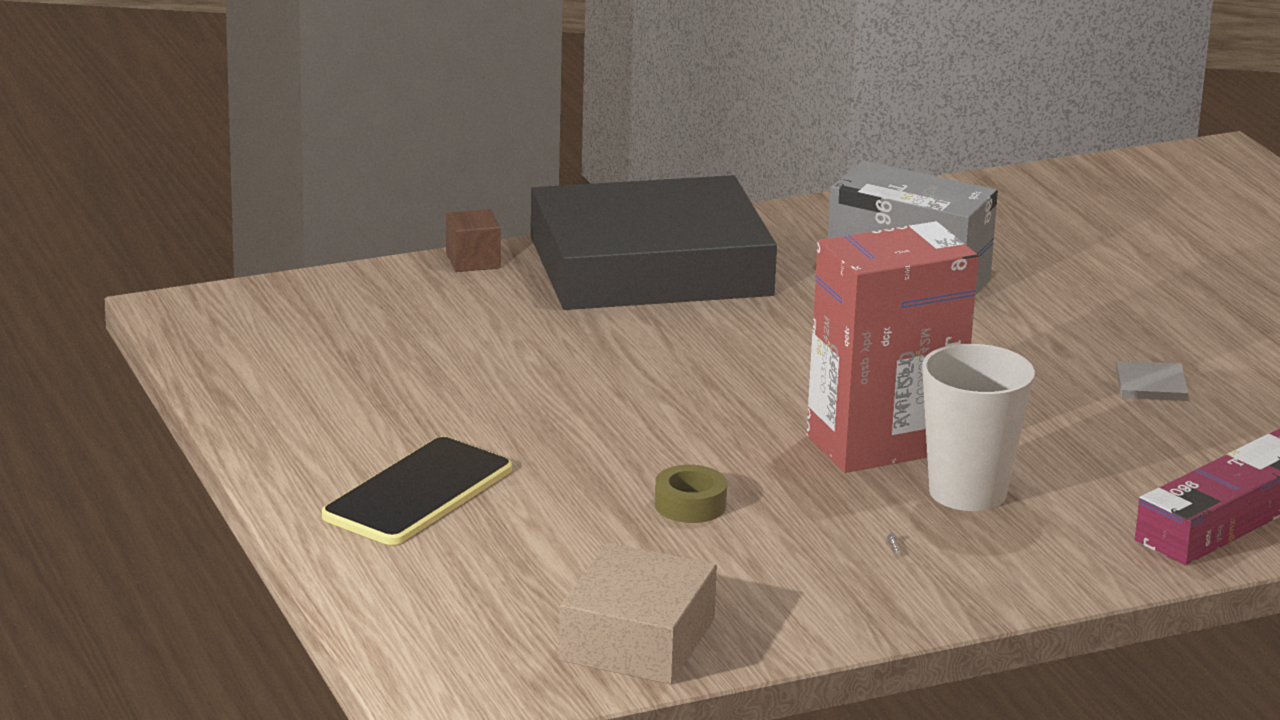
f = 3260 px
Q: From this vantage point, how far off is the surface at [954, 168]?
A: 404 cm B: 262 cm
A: A
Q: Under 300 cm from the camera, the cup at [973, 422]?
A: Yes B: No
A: A
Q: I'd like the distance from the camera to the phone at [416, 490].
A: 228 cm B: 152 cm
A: A
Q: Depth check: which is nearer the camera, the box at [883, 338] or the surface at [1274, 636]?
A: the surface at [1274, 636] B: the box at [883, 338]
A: B
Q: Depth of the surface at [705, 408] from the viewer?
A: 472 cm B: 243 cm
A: B
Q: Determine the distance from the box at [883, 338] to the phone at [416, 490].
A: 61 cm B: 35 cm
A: B
